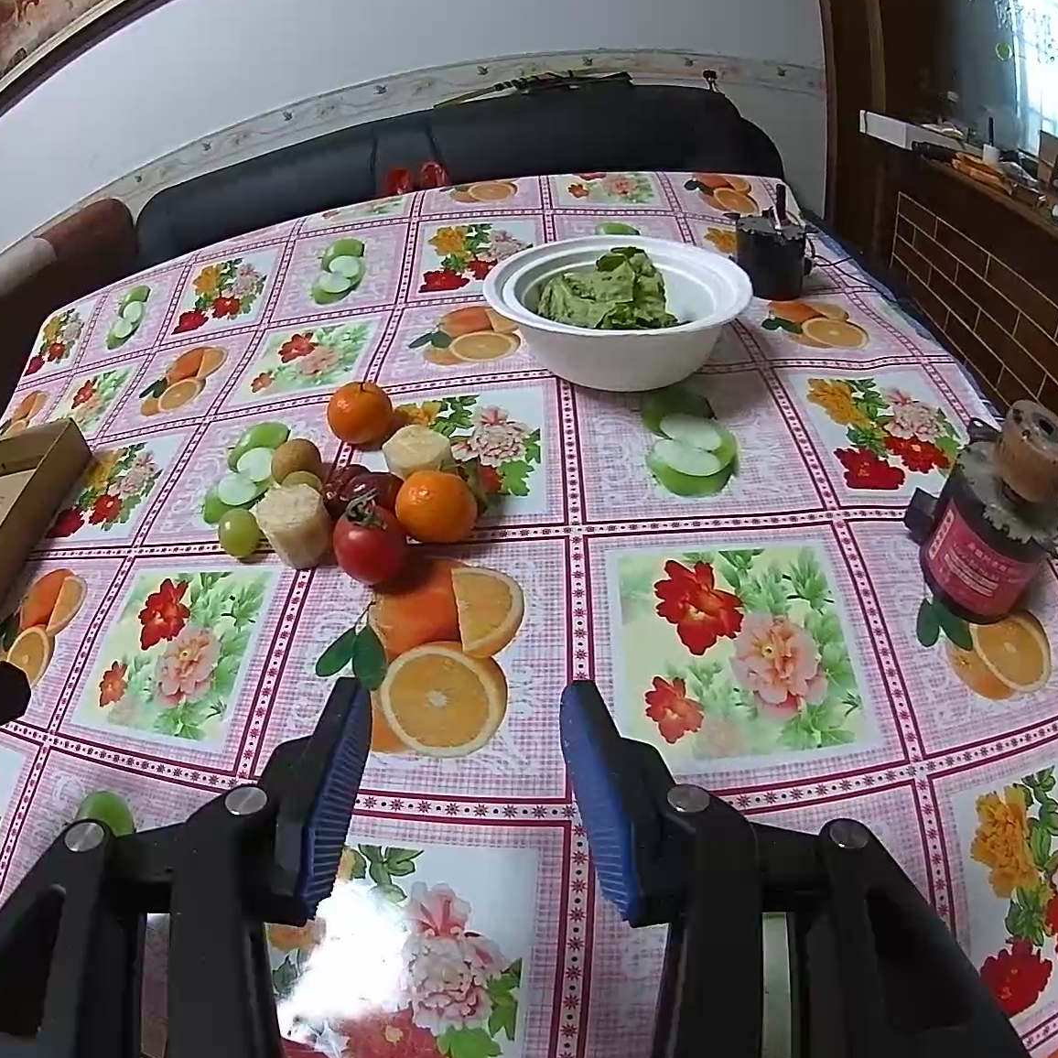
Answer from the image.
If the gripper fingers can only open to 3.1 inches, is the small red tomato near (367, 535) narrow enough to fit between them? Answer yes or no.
yes
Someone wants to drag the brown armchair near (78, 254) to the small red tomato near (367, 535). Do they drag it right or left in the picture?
right
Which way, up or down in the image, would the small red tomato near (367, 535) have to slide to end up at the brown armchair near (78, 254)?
up
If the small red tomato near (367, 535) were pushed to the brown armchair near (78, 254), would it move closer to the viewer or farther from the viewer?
farther
